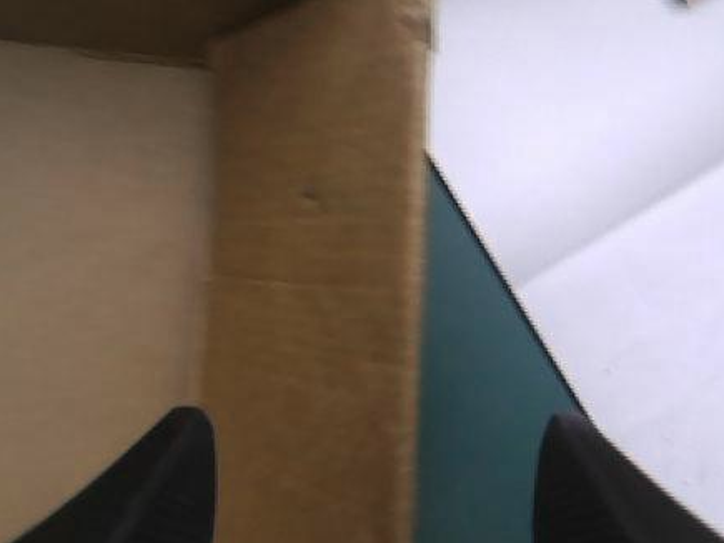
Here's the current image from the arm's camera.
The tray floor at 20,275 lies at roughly 279 millimetres from the camera.
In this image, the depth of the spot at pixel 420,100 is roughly 189 millimetres.
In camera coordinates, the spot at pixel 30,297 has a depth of 280 millimetres.
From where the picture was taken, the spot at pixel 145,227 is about 284 millimetres away.
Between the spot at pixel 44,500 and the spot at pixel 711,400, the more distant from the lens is the spot at pixel 711,400.
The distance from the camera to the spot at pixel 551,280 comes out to 372 millimetres.
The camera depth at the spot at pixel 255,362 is 249 millimetres.
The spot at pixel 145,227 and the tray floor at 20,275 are 44 millimetres apart.
